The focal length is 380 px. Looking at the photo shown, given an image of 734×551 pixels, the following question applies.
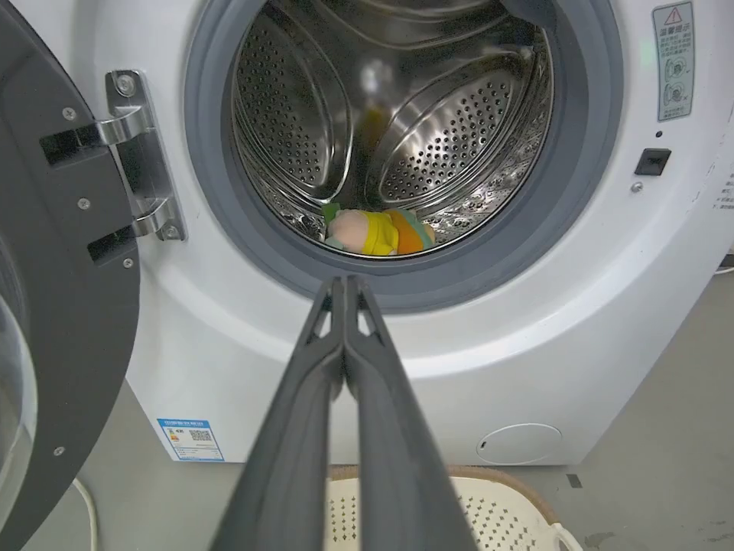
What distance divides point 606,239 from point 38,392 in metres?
0.47

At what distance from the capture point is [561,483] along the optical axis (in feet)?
1.88

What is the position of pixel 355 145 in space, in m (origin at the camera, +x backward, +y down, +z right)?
(-0.679, -0.239, -0.024)

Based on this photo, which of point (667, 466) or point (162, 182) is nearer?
point (162, 182)

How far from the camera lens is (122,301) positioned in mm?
288

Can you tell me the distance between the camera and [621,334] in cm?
39.3

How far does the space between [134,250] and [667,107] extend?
425mm

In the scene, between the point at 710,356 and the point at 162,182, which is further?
the point at 710,356

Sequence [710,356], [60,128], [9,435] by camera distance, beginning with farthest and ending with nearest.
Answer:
1. [710,356]
2. [60,128]
3. [9,435]

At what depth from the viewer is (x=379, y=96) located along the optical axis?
631 mm

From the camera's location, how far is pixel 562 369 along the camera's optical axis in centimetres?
42.5

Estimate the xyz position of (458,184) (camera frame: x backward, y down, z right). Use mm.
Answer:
(-702, -169, 168)

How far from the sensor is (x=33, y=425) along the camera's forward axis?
18.5 cm

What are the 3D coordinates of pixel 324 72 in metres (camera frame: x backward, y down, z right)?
(-0.606, -0.337, -0.072)

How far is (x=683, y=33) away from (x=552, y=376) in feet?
1.10

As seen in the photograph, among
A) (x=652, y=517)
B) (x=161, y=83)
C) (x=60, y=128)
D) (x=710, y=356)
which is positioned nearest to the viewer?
(x=60, y=128)

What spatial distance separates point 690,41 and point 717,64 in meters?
0.03

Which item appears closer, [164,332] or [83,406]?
[83,406]

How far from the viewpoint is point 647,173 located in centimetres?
30.9

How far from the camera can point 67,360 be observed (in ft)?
0.85

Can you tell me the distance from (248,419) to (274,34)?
57.2 cm

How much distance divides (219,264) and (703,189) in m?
0.42

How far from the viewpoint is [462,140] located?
67.1 centimetres
